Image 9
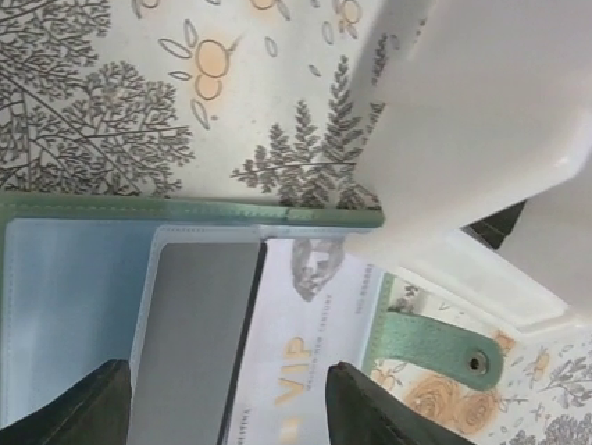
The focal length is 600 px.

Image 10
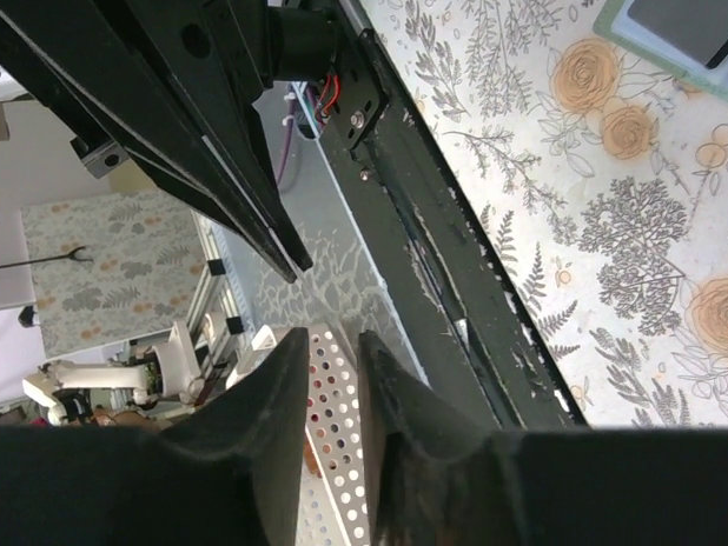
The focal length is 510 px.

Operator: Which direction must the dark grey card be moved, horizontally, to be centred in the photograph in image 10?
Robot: left
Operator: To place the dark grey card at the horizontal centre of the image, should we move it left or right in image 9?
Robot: right
